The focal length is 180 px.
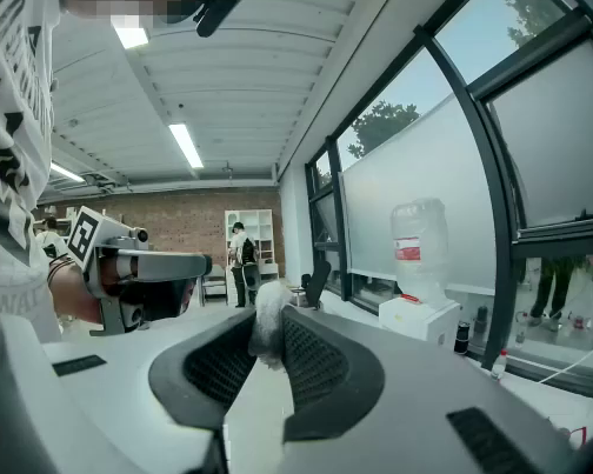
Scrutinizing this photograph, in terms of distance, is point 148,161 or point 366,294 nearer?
point 366,294

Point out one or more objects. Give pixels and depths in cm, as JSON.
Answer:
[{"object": "person", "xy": [237, 262], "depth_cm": 282.2}]

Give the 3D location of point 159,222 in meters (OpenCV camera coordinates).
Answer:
(-3.097, -0.272, 3.304)

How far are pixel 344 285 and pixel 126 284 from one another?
2362 mm

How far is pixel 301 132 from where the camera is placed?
233.8 cm

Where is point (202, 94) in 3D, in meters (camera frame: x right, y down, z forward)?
(-1.022, -1.627, 1.471)

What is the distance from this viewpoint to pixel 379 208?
171.2 cm

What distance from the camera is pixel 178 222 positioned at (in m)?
3.431

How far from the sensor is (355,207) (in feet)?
6.847

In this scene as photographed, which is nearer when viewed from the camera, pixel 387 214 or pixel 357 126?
pixel 387 214

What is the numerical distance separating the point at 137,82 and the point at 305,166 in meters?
2.911

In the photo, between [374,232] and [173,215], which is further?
[173,215]

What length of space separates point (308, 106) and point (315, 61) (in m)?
0.610

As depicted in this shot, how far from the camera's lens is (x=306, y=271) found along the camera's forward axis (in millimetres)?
3178

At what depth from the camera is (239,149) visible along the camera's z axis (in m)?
2.881

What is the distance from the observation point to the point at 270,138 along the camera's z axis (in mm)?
2675

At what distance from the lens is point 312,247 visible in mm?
3225

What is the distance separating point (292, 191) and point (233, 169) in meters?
1.516
